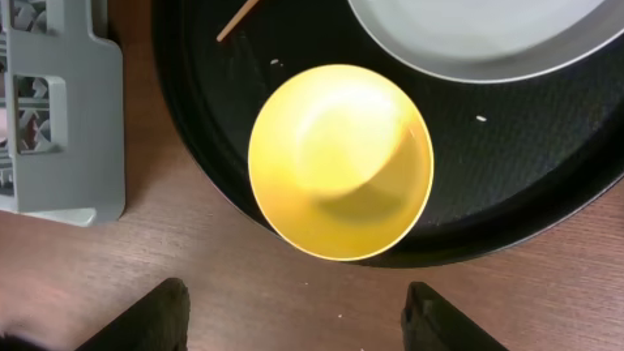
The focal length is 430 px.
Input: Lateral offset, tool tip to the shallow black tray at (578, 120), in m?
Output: 0.164 m right.
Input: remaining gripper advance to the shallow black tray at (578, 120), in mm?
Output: 156 mm.
